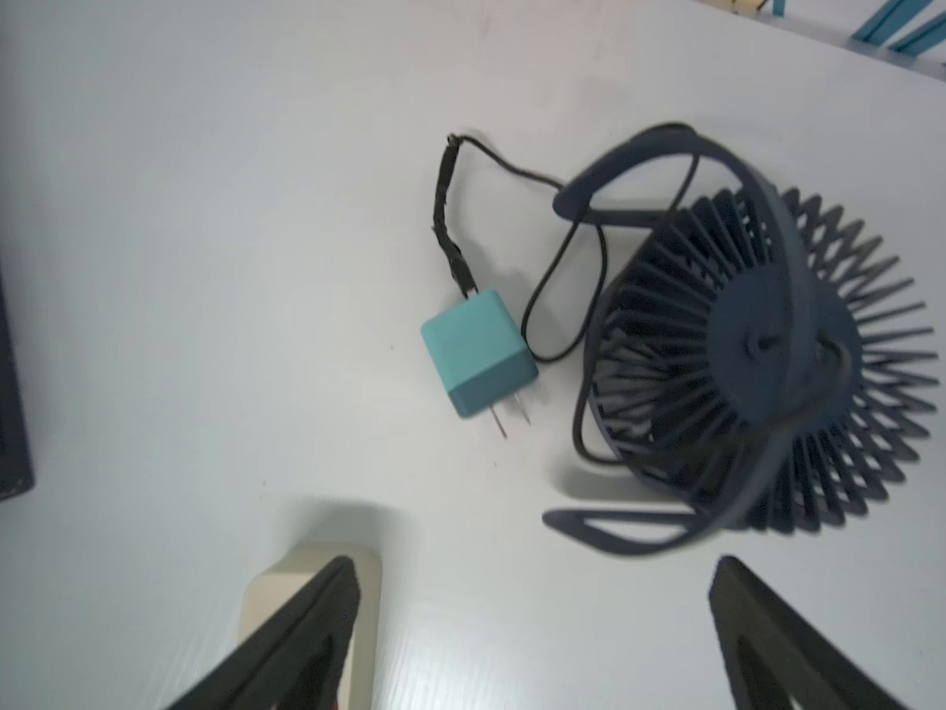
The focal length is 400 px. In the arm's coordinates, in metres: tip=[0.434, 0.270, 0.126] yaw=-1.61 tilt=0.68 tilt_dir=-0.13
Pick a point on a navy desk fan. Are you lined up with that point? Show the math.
Navy desk fan: pixel (760, 369)
Where the gripper would land if lowered straight down: (518, 507)
Error right in the image ≈ 0.086 m
Error up in the image ≈ 0.054 m
Image right, in the arm's axes = (cos(yaw), sin(yaw)) = (cos(-1.61), sin(-1.61)) = (-0.039, -0.999)
Image up, in the arm's axes = (-sin(yaw), cos(yaw)) = (0.999, -0.039)
Move = error right × image right + error up × image up = 0.086 × (-0.039, -0.999) + 0.054 × (0.999, -0.039) = (0.051, -0.088) m
Target = tip + move = (0.434, 0.270) + (0.051, -0.088) = (0.485, 0.182) m
Length of the move = √(0.051² + (-0.088)²) = 0.102 m
Lined up (within 0.02 m)? 0.102 ≥ 0.02, so no
